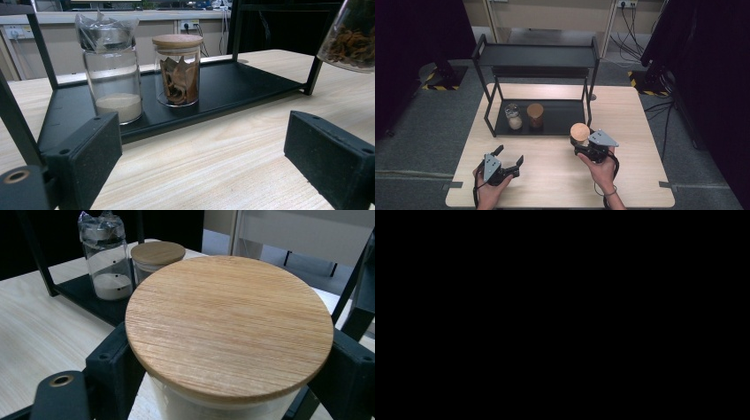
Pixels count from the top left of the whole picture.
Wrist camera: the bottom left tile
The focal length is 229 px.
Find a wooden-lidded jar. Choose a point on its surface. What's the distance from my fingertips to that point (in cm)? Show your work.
Where the fingertips would meet: at (218, 328), depth: about 11.2 cm
Wooden-lidded jar: at (229, 327), depth: about 6.1 cm
Forward = object depth - fingertip depth = 6.1 - 11.2 = -5.1 cm
Right of the fingertips: about -0.1 cm
Down from the fingertips: about -0.3 cm
Straight-line distance = sqrt(forward^2 + right^2 + down^2) = sqrt((-5.1)^2 + (-0.1)^2 + (-0.3)^2) = 5.1 cm
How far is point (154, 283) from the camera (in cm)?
7.5
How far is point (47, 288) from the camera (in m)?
0.354
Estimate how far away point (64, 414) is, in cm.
4.8
